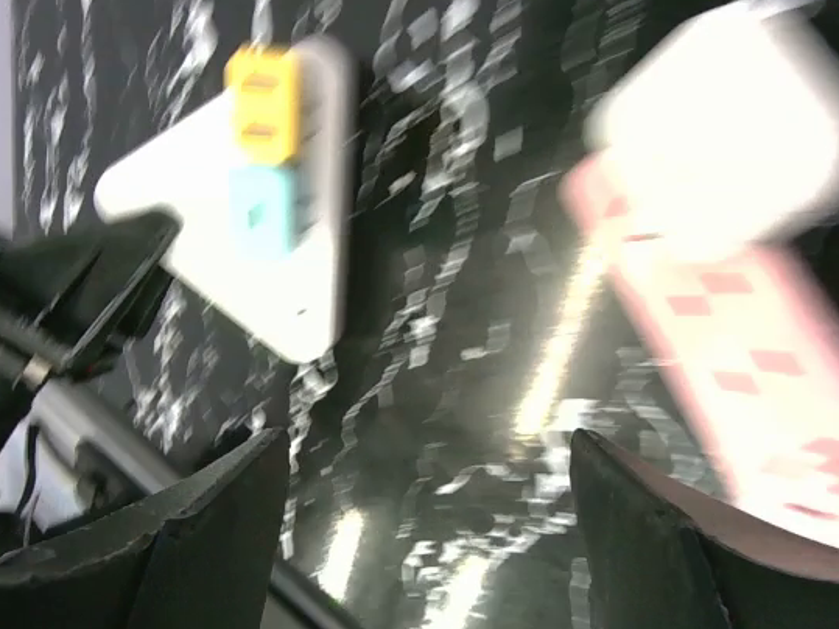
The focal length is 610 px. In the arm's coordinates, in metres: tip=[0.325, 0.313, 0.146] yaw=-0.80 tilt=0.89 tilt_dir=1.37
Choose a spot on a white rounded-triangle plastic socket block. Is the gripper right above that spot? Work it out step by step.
White rounded-triangle plastic socket block: pixel (284, 296)
Where the gripper would land: (611, 367)
Offset right in the image: about -0.153 m
Offset up in the image: about 0.027 m
Image right, in the arm's axes = (cos(yaw), sin(yaw)) = (cos(-0.80), sin(-0.80)) = (0.697, -0.717)
Image up, in the arm's axes = (-sin(yaw), cos(yaw)) = (0.717, 0.697)
Move = offset right * image right + offset up * image up = -0.153 * (0.697, -0.717) + 0.027 * (0.717, 0.697) = (-0.087, 0.129) m
Target = tip + move = (0.325, 0.313) + (-0.087, 0.129) = (0.238, 0.442) m
Length of the move = sqrt((-0.087)^2 + 0.129^2) = 0.156 m
Lined up (within 0.02 m)? 0.156 >= 0.02, so no
